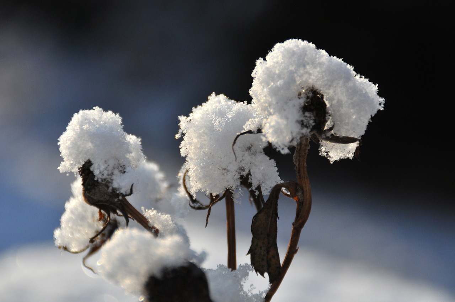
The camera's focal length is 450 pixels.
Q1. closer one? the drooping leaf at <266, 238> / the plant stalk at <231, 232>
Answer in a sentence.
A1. In the depth comparison of the drooping leaf at <266, 238> and the plant stalk at <231, 232>, the closer one is the drooping leaf.

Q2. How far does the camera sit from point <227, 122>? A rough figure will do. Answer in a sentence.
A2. Relative to the camera, point <227, 122> sits at a depth of 14 cm.

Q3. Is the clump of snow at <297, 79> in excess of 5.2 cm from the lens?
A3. Yep

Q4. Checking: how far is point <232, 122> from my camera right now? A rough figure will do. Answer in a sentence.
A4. The estimated depth of point <232, 122> from the camera is 14 cm.

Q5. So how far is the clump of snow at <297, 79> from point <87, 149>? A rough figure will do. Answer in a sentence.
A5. Measured point to point, the clump of snow at <297, 79> and point <87, 149> are 7 cm apart.

